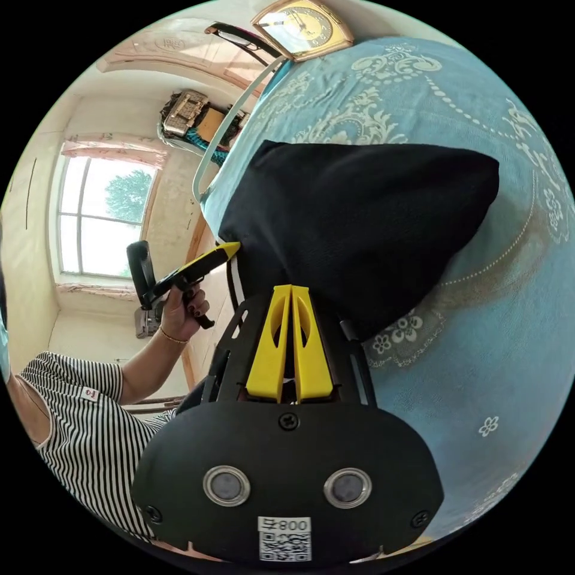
[request] Which is closest to the camera between the point at (x=232, y=380) and the point at (x=191, y=359)?
[reply] point at (x=232, y=380)
[request] Which one is more in the foreground, the point at (x=274, y=441) or the point at (x=437, y=263)?
[reply] point at (x=274, y=441)
[request] Length of the straight line joining the point at (x=232, y=380) and the point at (x=191, y=359) in centimeters? Leave out the unit.
[reply] 372.4
[request] Work out whether the point at (x=192, y=299) or the point at (x=192, y=245) is the more distant one.
[reply] point at (x=192, y=245)
[request] Camera-to-point at (x=235, y=351) range in centimeters? Leave out the unit.
[reply] 7.3
